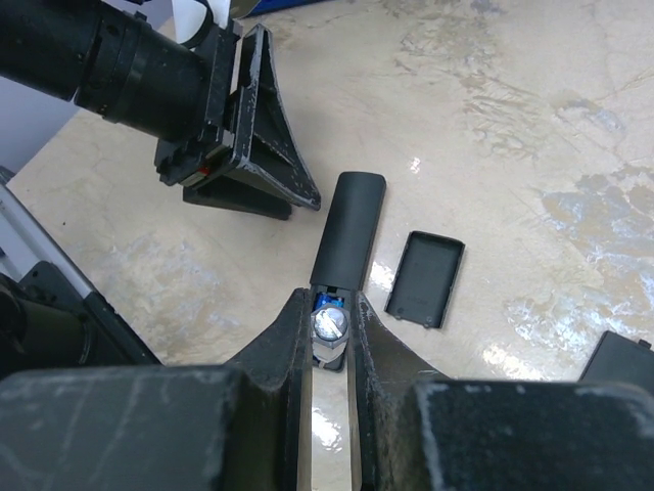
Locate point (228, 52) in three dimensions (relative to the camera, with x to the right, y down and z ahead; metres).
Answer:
(-0.062, -0.116, 0.233)

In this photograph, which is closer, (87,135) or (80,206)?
(80,206)

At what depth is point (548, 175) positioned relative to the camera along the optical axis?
286 mm

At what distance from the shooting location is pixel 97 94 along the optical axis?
0.20m

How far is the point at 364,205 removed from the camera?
0.990 feet

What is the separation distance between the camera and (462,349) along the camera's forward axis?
257 millimetres

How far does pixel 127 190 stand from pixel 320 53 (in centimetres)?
23.4

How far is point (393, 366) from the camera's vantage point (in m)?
0.08

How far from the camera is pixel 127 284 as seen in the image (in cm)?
35.0

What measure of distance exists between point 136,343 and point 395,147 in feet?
0.86

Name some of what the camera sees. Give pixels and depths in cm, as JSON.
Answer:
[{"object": "remote control", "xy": [347, 230], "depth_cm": 29.8}, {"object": "table", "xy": [491, 123], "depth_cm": 31.4}]

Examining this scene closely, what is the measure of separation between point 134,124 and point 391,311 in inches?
7.72

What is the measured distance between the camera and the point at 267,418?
0.05m

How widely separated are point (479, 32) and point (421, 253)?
21.8 centimetres

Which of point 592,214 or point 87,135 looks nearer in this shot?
point 592,214

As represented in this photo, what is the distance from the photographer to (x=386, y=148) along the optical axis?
33.1 cm

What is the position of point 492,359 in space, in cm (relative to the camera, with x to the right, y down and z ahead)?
(9.8, 6.7, 25.0)

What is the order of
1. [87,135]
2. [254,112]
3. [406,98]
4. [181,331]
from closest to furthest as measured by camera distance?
1. [254,112]
2. [181,331]
3. [406,98]
4. [87,135]
